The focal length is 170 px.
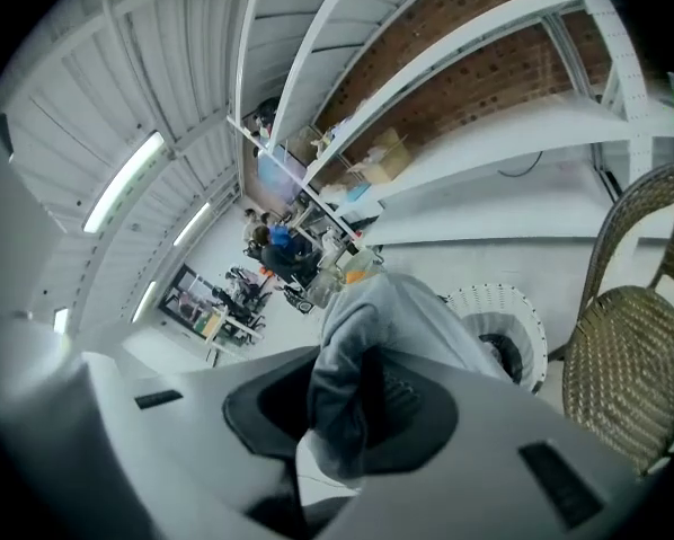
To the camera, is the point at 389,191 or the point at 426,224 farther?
the point at 426,224

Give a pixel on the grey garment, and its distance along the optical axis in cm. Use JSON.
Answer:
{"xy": [411, 319], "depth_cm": 9.7}

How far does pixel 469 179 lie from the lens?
3.386 feet

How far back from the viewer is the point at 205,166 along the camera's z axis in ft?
8.551

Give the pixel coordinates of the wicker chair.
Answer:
(627, 399)

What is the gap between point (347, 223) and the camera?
240.4 cm

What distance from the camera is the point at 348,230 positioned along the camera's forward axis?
1736mm

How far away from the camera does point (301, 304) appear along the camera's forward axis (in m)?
1.943

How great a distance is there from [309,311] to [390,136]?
188.4cm

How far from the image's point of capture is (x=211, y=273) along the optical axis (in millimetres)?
4568

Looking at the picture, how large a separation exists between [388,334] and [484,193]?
1339 millimetres

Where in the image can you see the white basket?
(531, 319)

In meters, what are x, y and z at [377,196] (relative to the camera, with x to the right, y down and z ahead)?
(0.263, -0.486, 1.056)

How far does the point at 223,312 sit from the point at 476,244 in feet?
10.603

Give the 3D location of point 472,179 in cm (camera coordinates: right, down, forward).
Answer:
(105.6, -70.3, 101.0)

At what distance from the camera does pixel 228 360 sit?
10.979 feet

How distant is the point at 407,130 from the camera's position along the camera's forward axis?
1.054m

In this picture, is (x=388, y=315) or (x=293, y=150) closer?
(x=388, y=315)

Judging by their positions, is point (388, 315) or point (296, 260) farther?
point (296, 260)

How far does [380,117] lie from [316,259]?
1.826m
